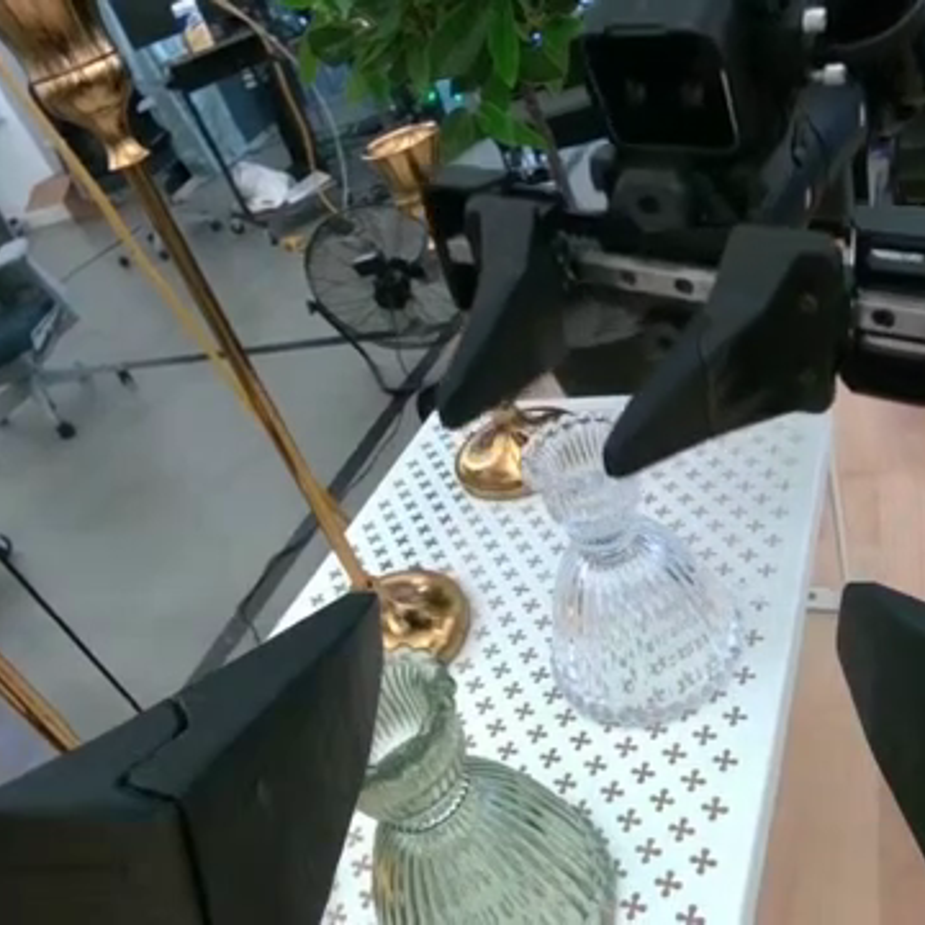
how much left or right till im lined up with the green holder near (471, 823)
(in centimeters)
Left by 2.4 cm.

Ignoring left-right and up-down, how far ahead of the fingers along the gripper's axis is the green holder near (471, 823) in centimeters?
6.4 cm.

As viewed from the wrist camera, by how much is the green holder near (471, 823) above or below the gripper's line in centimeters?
Down by 9.4 cm.

